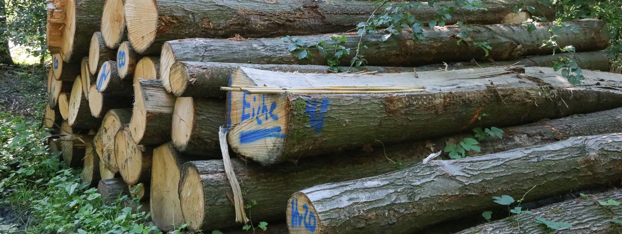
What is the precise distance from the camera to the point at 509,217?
2.68 meters

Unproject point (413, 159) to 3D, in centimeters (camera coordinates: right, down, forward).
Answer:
(74, 31, 329)

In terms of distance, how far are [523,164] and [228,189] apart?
1.88 metres

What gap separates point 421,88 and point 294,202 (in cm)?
132

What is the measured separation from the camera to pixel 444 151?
335 centimetres

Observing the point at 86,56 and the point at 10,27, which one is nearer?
the point at 86,56

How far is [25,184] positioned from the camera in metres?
4.73

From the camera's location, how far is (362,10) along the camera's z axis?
4672 mm

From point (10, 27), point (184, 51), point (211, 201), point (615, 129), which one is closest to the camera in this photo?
point (211, 201)

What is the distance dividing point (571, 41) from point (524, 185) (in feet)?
11.0

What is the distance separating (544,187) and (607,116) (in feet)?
5.04

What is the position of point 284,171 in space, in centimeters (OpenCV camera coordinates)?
(-17, 35, 291)

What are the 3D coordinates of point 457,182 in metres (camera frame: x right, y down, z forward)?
(0.86, 0.38, 2.69)

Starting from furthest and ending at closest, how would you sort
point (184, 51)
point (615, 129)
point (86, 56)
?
point (86, 56) > point (615, 129) > point (184, 51)

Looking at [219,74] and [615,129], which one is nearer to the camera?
[219,74]

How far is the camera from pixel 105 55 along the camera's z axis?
13.4 ft

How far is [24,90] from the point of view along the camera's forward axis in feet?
24.8

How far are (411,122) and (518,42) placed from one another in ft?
8.52

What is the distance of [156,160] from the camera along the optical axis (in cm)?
357

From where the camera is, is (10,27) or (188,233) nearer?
(188,233)

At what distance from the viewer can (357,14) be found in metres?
4.63

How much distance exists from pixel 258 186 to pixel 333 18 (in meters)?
2.22

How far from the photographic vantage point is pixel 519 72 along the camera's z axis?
393 centimetres
